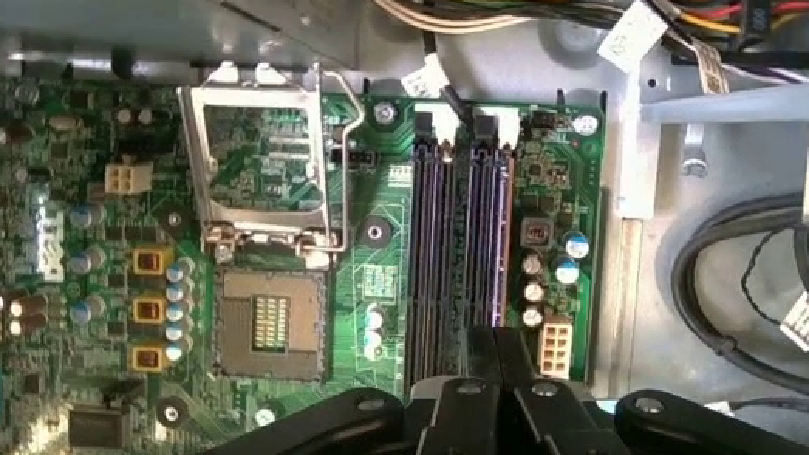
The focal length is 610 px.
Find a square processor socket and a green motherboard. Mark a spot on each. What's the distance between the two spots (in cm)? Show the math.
Square processor socket: at (273, 311), depth ≈ 22.8 cm
Green motherboard: at (121, 350), depth ≈ 23.1 cm
Offset across the image ≈ 6.1 cm
Depth offset = 23.1 - 22.8 = 0.3 cm
Distance = √(offset across the image² + depth offset²) = √(6.1² + 0.3²) = 6.1 cm
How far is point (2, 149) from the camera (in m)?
0.223
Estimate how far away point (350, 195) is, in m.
0.223
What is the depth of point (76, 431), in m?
0.233
